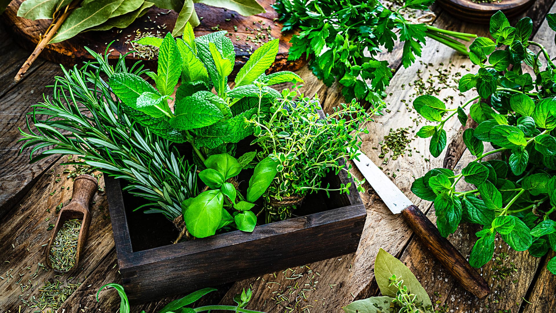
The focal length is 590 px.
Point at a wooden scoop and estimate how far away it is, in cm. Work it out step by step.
Location: (76, 212)
Opposite edges: (57, 271), (88, 175)
Apparent size = sqrt((88 - 57)^2 + (271 - 175)^2) = 101 px
Physical size: about 10.3 cm
Distance = focal length * physical size / apparent size = 590 * 10.3 / 101 = 60.2 cm
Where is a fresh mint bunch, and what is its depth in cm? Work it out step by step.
Location: (196, 92)
Opposite edges: (118, 97), (301, 80)
Apparent size = sqrt((301 - 118)^2 + (97 - 80)^2) = 184 px
Physical size: about 16.4 cm
Distance = focal length * physical size / apparent size = 590 * 16.4 / 184 = 52.6 cm
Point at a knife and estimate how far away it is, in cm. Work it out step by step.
Location: (422, 227)
Opposite edges: (358, 151), (486, 297)
Apparent size = sqrt((486 - 358)^2 + (297 - 151)^2) = 194 px
Physical size: about 20.0 cm
Distance = focal length * physical size / apparent size = 590 * 20.0 / 194 = 60.8 cm
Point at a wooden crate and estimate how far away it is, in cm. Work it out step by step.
Location: (229, 247)
Opposite edges: (118, 258), (362, 227)
Apparent size = sqrt((362 - 118)^2 + (258 - 227)^2) = 246 px
Physical size: about 22.4 cm
Distance = focal length * physical size / apparent size = 590 * 22.4 / 246 = 53.7 cm
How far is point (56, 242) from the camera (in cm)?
59.0
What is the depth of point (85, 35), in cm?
71.0
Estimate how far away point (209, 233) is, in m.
0.504
